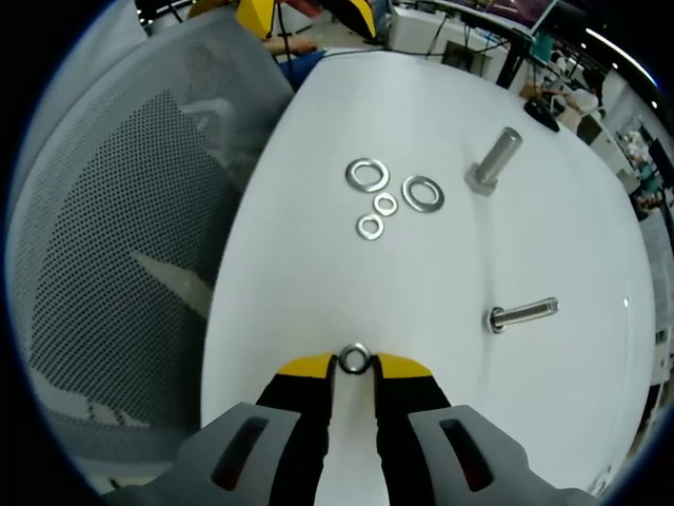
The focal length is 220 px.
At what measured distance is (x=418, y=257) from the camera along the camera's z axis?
5.77 inches

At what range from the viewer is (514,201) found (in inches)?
6.73

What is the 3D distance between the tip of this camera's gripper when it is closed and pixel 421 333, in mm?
46

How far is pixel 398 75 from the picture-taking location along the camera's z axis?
0.259 meters

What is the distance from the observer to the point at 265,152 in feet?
0.597

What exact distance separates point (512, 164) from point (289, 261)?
266 mm

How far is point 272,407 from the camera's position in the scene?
6.1 centimetres

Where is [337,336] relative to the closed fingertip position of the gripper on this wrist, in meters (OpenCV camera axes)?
(-0.008, -0.014, 0.002)

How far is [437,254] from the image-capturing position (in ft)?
0.485

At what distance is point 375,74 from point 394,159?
0.683 ft

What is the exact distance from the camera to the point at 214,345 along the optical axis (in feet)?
0.398

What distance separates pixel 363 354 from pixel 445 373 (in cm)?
5.6

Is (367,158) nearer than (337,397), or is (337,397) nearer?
(337,397)

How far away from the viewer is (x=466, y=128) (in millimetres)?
211

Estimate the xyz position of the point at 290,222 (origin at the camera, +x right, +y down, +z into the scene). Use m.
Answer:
(-0.039, -0.024, 0.155)

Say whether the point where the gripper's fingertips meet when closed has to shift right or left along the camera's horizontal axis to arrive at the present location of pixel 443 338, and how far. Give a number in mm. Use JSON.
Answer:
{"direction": "right", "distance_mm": 60}

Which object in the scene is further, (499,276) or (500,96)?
(500,96)

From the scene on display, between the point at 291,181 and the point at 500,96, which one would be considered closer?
the point at 291,181

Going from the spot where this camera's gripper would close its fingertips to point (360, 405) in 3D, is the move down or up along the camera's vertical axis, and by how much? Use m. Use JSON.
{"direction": "down", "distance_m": 0.027}

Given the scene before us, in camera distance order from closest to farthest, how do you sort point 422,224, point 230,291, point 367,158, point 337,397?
point 337,397, point 230,291, point 422,224, point 367,158

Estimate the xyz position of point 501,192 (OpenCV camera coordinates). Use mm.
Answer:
(155, -63, 174)

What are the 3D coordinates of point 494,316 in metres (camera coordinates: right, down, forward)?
(0.103, 0.041, 0.124)

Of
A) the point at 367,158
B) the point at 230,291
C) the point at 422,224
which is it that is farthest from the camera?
the point at 367,158

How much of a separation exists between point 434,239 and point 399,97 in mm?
206

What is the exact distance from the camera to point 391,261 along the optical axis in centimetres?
14.5

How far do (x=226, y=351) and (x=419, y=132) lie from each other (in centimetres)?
25.8

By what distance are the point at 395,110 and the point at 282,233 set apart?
19.4 cm
